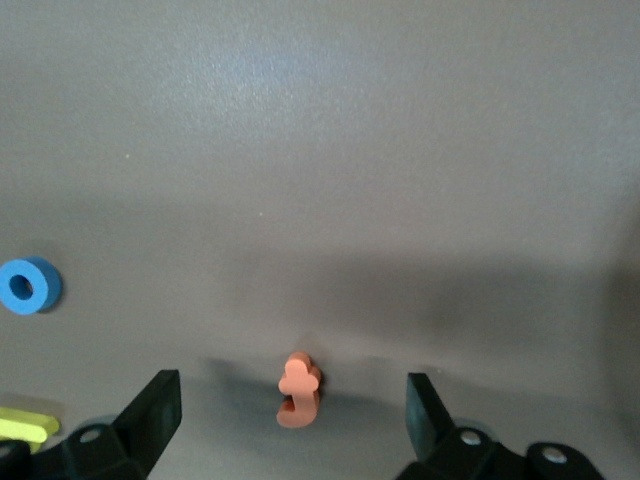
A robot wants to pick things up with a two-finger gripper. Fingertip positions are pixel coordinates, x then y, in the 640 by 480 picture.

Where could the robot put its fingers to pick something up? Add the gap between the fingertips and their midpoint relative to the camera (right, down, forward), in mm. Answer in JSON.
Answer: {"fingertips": [[257, 379], [347, 396]], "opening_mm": 39, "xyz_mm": [-9, 63, 165]}

